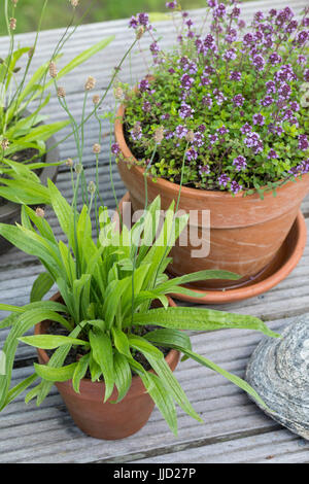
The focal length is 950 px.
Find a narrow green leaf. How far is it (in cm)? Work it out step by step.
Position in the image: (198, 319)
Opposite edges: (128, 319), (278, 336)
Span in pixels = sqrt((278 - 128)^2 + (336 - 319)^2) = 151 px
Physical span ≈ 14.3 cm
Depth = focal length * physical span / span in pixels = 950 * 14.3 / 151 = 90.0 cm
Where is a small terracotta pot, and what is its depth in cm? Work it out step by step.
Position in the image: (106, 411)
Opposite edges: (39, 361), (147, 420)
Span in pixels = sqrt((147 - 39)^2 + (420 - 361)^2) = 123 px
Physical span ≈ 12.1 cm
Depth = focal length * physical span / span in pixels = 950 * 12.1 / 123 = 93.5 cm
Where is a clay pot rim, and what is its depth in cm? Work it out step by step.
Position in the image: (176, 186)
Opposite edges: (116, 141), (271, 195)
Span in pixels = sqrt((271 - 116)^2 + (195 - 141)^2) = 164 px
Physical span ≈ 17.0 cm
Depth = focal length * physical span / span in pixels = 950 * 17.0 / 164 = 98.5 cm
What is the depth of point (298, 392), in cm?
95.7
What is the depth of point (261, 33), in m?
1.024
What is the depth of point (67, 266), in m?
0.912
